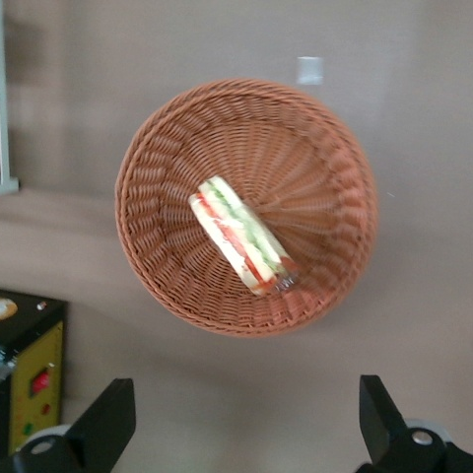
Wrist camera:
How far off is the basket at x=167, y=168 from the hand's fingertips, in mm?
Around 348 millimeters to the basket at x=167, y=168.
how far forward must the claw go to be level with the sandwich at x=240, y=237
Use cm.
23.8 centimeters.
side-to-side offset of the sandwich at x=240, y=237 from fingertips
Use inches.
0.8 inches to the left to line up with the sandwich at x=240, y=237.
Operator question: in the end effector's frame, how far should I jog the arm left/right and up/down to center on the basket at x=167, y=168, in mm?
The in-plane displacement from the gripper axis to the basket at x=167, y=168 amounts to 114 millimeters to the left and 91 millimeters up.
